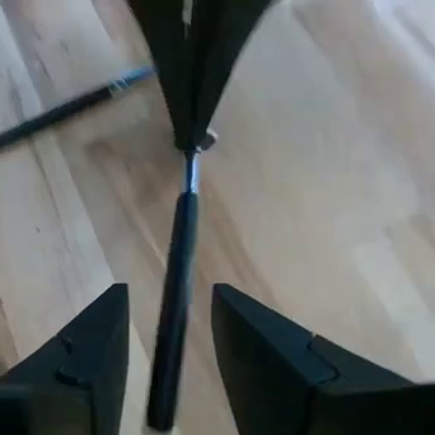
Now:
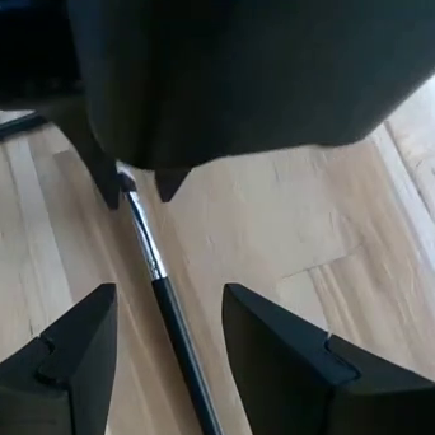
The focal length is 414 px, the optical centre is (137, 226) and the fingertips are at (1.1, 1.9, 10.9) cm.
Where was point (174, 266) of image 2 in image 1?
[230, 246]
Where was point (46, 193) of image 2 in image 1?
[80, 185]
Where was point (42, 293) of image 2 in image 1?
[86, 288]
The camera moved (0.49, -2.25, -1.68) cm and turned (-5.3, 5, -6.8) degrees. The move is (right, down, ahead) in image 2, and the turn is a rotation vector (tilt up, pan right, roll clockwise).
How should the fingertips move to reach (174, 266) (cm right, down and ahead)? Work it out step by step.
In image 1: (230, 246)
Lens distortion: small
Corrected for the turn = (230, 246) rotated by (5.3, -5, 6.8) degrees = (192, 216)
Parallax in y = 216 − 266 = -50 px
Pixels from centre = 216 − 226 = -10 px
Depth = (focal length × move down − pixels from centre × move ahead) ÷ parallax = (414 × (-2.25) − (-10) × (-1.68)) ÷ (-50) = (-931.5 − 16.8) ÷ (-50) = -948.3 ÷ (-50) = 19.0 cm
Right of the camera = (x − centre x) × depth ÷ focal length = (174 − 137) × 19.0 ÷ 414 = 1.7 cm
Down from the camera = (y − centre y) × depth ÷ focal length = (266 − 226) × 19.0 ÷ 414 = 1.8 cm
Offset = (right, down, depth) − fingertips = (1.7, 1.8, 19.0) − (1.1, 1.9, 10.9) = (0.6, -0.1, 8.1) cm
Between the fingers? no
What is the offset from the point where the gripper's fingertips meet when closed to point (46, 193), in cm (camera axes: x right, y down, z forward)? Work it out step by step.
In image 1: (80, 185)
Lens distortion: small
Corrected for the turn = (80, 185) rotated by (5.3, -5, 6.8) degrees = (49, 136)
Parallax in y = 136 − 193 = -57 px
Pixels from centre = 136 − 226 = -90 px
Depth = (focal length × move down − pixels from centre × move ahead) ÷ parallax = (414 × (-2.25) − (-90) × (-1.68)) ÷ (-57) = (-931.5 − 151.2) ÷ (-57) = -1082.7 ÷ (-57) = 19.0 cm
Right of the camera = (x − centre x) × depth ÷ focal length = (46 − 137) × 19.0 ÷ 414 = -4.2 cm
Down from the camera = (y − centre y) × depth ÷ focal length = (193 − 226) × 19.0 ÷ 414 = -1.5 cm
Offset = (right, down, depth) − fingertips = (-4.2, -1.5, 19.0) − (1.1, 1.9, 10.9) = (-5.3, -3.4, 8.1) cm
Between the fingers? no
